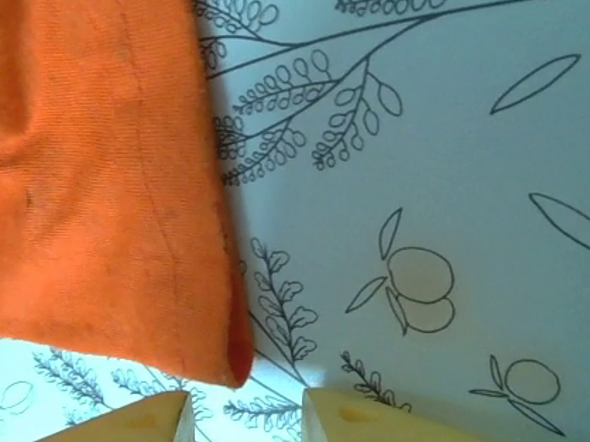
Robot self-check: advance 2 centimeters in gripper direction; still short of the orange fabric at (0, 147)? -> Yes.
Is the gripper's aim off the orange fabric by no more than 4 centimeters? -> No.
